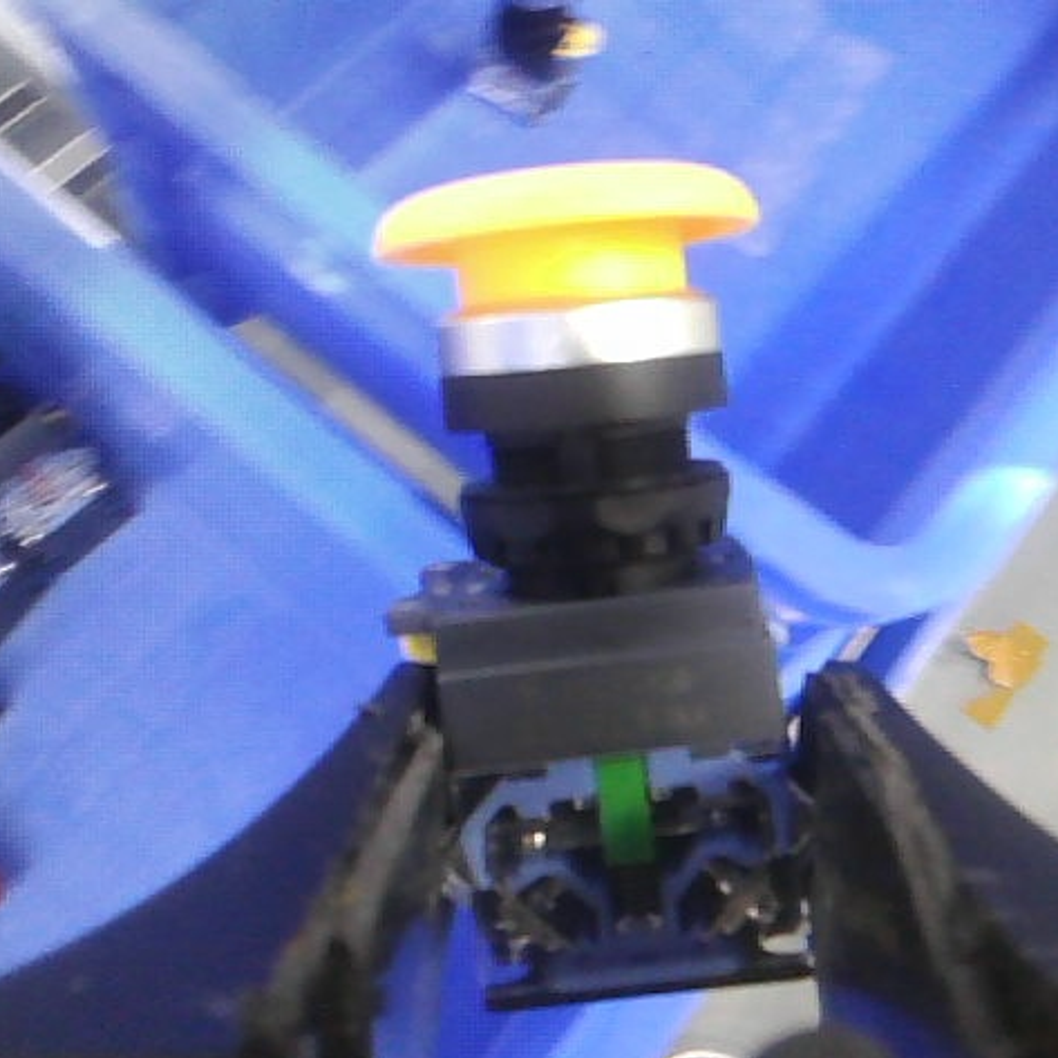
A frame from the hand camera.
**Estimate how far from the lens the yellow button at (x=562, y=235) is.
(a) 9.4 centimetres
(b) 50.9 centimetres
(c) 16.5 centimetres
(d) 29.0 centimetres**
a

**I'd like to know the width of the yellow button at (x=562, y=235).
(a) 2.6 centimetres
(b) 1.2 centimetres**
b

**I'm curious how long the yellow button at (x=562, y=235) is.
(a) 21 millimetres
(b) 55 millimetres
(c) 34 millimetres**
c

